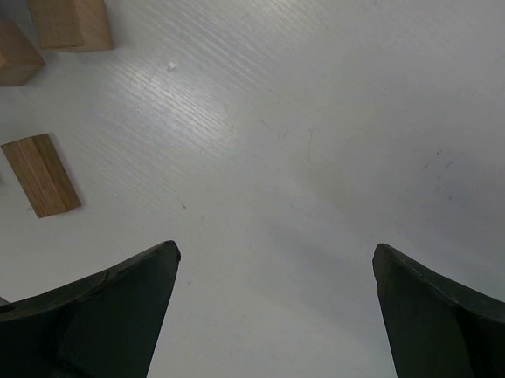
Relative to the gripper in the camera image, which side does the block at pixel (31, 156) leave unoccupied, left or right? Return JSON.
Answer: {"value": "right"}
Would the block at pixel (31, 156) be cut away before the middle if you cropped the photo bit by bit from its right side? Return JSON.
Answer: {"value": "no"}
